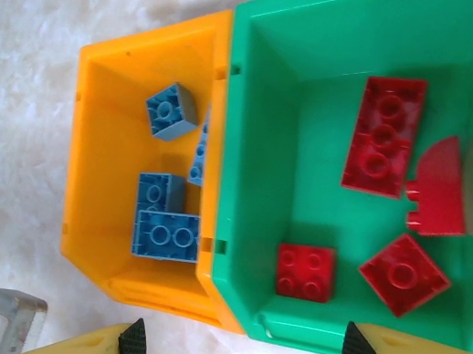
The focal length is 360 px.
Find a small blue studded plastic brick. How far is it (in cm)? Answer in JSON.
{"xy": [171, 108], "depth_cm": 26.9}
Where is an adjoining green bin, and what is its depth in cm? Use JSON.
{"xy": [309, 46], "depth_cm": 19.8}
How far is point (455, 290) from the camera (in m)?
0.189
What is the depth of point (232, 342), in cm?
25.8
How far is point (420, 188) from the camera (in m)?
0.176
